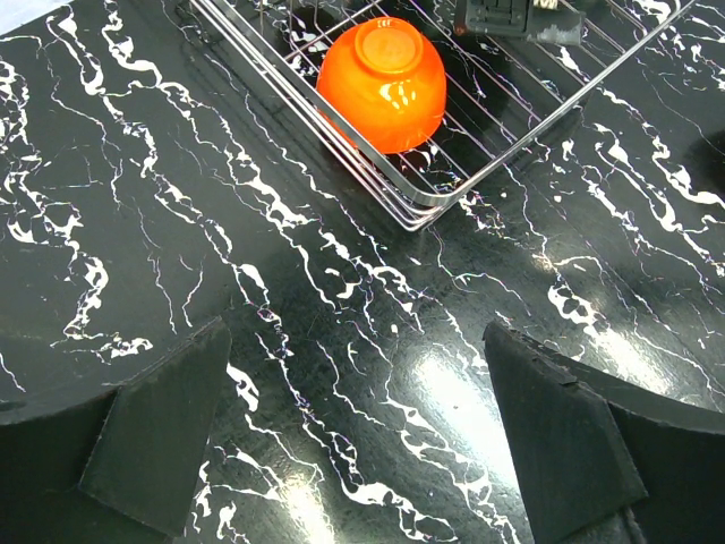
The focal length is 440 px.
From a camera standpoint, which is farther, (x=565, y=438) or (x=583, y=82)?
(x=583, y=82)

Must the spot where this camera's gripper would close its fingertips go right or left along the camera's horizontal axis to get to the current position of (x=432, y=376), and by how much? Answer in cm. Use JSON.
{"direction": "right", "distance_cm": 5.5}

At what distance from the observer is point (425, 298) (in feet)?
1.182

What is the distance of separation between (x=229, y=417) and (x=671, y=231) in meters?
0.404

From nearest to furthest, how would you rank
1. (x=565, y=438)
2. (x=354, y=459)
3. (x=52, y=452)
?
(x=52, y=452)
(x=565, y=438)
(x=354, y=459)

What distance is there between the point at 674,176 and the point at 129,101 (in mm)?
506

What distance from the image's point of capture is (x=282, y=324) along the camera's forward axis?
34.9 cm

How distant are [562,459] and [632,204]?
1.220 ft

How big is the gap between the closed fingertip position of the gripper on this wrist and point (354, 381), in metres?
0.200

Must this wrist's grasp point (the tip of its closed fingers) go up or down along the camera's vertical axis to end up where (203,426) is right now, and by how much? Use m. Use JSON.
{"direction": "down", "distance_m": 0.024}

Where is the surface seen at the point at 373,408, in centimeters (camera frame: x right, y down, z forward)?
(0.7, 10.0, 33.5)

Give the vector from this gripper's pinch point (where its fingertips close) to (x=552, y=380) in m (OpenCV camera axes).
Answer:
(0.045, 0.005, -0.047)

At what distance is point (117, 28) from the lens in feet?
1.386

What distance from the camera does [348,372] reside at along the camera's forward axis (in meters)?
0.341

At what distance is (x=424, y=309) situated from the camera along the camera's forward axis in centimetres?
35.8

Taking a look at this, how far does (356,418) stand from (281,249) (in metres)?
0.147

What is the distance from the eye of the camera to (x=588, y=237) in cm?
38.2

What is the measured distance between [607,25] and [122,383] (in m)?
0.547

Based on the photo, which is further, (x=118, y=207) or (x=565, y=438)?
(x=118, y=207)

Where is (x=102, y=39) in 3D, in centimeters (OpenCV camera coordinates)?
(-25.0, -22.7, 41.8)

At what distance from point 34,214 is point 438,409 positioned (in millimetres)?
367

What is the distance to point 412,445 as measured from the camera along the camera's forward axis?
0.328 m

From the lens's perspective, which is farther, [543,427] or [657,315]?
[657,315]

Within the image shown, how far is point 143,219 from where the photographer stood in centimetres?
36.9

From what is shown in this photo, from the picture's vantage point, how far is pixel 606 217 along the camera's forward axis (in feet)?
1.275

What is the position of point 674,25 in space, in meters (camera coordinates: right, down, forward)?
(0.322, -0.260, 0.454)

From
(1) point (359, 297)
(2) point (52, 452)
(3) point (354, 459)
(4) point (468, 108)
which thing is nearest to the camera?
(2) point (52, 452)
